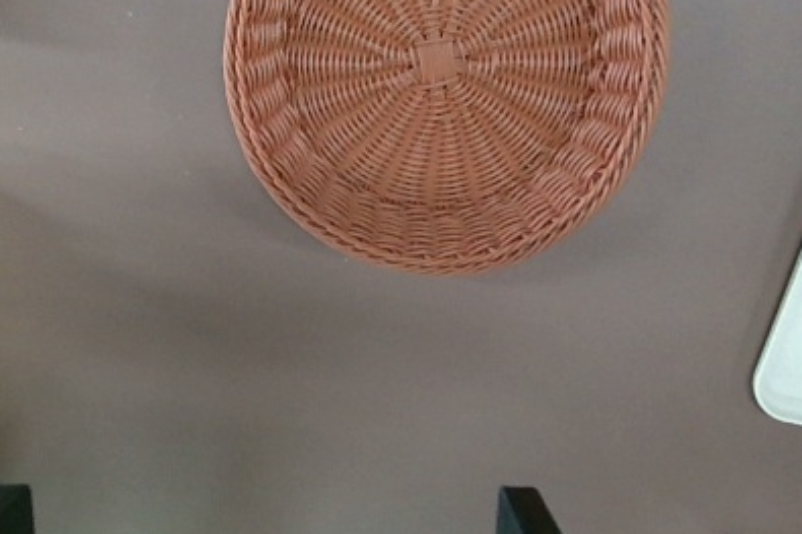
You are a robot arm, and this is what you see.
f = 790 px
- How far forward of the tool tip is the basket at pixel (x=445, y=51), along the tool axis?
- roughly 0.422 meters
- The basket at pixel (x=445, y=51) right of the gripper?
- yep
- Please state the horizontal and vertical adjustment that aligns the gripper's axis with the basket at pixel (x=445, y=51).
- 0.096 meters right / 0.122 meters up
